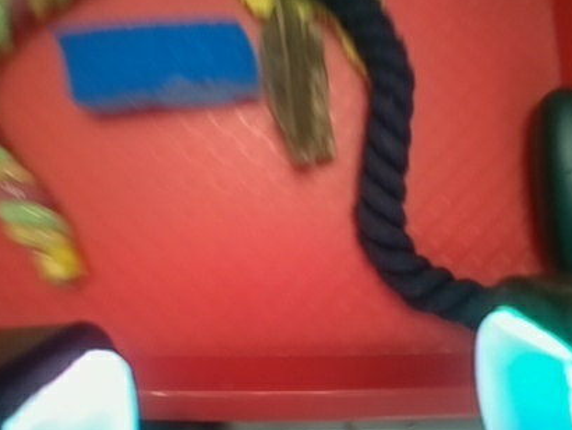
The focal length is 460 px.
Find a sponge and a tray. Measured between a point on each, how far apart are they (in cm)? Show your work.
Sponge: at (158, 66), depth ≈ 16.2 cm
Tray: at (229, 309), depth ≈ 17.0 cm
Offset across the image ≈ 9.1 cm
Depth offset = 17.0 − 16.2 = 0.8 cm
Straight-line distance = √(offset across the image² + depth offset²) = √(9.1² + 0.8²) = 9.1 cm
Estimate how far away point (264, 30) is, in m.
0.17
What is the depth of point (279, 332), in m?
0.17
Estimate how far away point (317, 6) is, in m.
0.18
